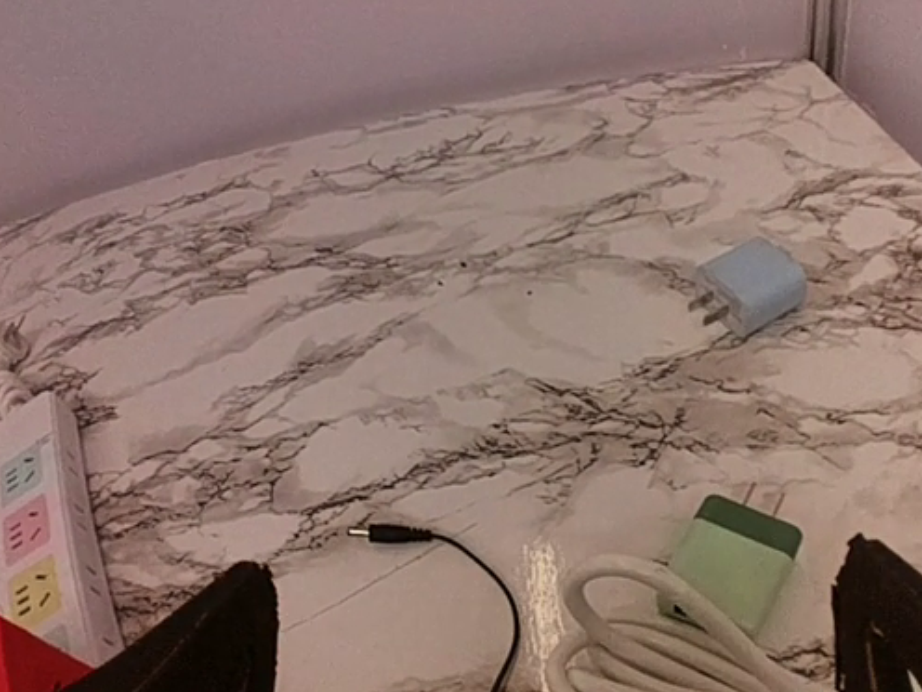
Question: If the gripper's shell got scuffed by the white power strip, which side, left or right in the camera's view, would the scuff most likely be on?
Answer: Left.

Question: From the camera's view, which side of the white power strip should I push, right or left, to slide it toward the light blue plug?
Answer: Left.

